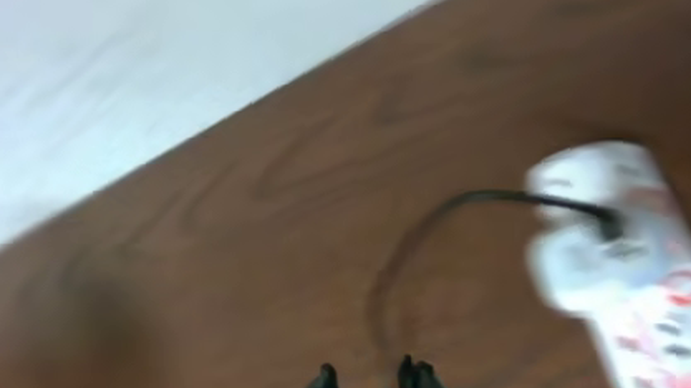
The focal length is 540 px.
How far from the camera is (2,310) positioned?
70.0cm

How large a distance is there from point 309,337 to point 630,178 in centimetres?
26.2

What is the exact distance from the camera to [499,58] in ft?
1.423

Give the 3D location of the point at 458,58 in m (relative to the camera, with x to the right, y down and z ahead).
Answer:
(0.095, -0.113, 0.456)

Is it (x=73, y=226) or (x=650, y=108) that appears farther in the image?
(x=73, y=226)

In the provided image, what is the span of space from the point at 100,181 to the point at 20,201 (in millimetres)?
107

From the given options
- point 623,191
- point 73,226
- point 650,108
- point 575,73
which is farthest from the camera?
point 73,226

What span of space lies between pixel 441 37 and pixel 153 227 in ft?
1.190

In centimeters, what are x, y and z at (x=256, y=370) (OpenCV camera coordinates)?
(-7.5, 14.9, 44.8)

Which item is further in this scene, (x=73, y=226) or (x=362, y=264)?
(x=73, y=226)

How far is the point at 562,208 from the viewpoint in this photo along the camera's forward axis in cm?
33.5

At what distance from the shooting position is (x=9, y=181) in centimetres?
63.1

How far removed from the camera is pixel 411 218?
1.386 feet

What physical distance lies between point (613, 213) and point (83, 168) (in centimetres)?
56.6

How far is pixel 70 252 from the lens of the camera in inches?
26.07

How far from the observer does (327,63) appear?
1.769ft

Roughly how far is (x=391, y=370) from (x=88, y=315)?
38.7 cm

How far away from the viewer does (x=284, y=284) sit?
0.466 metres

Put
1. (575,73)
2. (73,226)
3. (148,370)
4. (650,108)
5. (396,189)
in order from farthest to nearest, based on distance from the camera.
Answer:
(73,226)
(148,370)
(396,189)
(575,73)
(650,108)

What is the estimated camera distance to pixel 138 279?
0.573m

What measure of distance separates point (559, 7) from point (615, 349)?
26.6 cm

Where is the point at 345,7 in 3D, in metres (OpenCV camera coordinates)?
(0.000, -0.165, 0.487)
